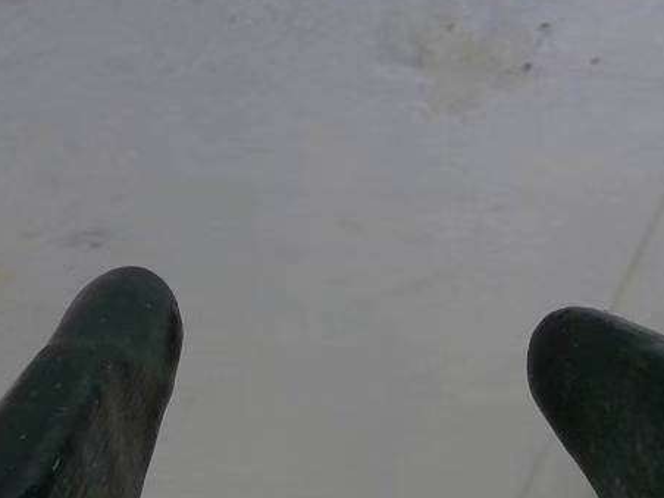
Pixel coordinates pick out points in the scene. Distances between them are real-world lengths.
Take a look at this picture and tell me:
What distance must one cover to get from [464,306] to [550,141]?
154 mm

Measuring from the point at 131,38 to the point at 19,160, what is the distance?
0.10 m

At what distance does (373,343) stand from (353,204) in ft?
0.45

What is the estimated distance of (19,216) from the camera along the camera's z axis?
39.0cm

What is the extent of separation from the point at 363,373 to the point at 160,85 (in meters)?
0.30

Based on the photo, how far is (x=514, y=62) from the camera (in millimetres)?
427

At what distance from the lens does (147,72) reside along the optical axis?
1.201 ft

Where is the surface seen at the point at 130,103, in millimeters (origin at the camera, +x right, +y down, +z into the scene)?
(-125, -90, 372)

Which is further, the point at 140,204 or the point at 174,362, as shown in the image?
the point at 140,204

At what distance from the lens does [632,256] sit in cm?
54.5

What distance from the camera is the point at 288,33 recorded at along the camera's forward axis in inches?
14.84

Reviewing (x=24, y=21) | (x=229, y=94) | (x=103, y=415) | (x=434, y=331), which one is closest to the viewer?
(x=103, y=415)

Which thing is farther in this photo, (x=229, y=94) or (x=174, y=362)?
(x=229, y=94)

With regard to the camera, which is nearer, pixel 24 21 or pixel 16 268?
pixel 24 21

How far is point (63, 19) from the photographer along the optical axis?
341 millimetres

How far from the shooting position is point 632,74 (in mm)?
448

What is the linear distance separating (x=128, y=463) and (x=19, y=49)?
33.8cm

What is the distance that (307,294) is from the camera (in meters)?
0.48

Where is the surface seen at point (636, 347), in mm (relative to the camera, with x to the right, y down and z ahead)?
(41, 13, 79)

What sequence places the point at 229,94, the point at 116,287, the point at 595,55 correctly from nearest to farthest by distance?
the point at 116,287
the point at 229,94
the point at 595,55

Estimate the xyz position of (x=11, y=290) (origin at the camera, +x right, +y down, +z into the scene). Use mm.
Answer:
(-226, 29, 415)

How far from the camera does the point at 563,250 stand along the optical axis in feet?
1.70

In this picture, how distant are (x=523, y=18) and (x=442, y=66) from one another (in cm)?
6.2
